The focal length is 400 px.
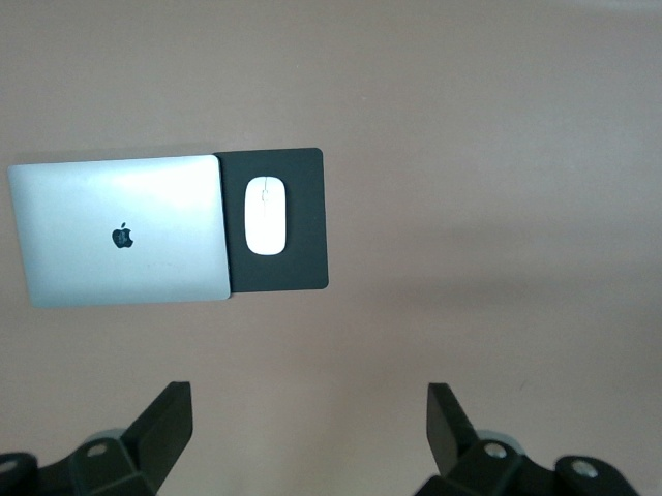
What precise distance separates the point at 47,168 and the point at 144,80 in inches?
7.46

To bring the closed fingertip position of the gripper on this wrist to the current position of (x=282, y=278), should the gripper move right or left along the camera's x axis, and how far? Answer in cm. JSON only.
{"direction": "left", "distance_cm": 6.7}

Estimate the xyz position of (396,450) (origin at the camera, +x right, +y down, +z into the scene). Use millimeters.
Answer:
(101, 322, 649)

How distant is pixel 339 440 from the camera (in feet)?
2.117

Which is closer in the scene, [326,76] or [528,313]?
[326,76]

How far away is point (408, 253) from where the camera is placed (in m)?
0.600

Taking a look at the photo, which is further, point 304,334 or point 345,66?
point 304,334

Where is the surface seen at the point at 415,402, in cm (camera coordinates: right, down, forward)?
(12.9, 23.9, 63.6)

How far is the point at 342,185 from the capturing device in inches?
22.98

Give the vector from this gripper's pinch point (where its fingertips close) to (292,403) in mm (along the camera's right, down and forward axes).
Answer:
(-56, 178, 470)

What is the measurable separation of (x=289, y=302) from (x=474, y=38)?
46.1cm

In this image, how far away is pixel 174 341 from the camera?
61.7cm

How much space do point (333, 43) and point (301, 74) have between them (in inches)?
2.40

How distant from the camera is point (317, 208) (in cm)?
58.8

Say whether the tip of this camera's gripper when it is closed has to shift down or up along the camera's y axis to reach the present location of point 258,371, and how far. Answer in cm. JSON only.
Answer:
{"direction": "down", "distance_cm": 12.4}

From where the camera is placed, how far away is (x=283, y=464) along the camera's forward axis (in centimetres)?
65.1

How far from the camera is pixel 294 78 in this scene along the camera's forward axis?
56.0 cm

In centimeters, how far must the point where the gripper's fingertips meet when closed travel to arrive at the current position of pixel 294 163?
45.7

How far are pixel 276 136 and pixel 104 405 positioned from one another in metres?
0.501

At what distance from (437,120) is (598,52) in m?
0.243

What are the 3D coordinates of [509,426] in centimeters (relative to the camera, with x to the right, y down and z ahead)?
(28.3, 28.2, 64.4)

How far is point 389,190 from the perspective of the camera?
0.585 meters

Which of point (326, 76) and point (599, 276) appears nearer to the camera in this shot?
point (326, 76)

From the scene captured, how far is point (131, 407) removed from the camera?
0.633 metres

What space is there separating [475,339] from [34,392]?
697 millimetres
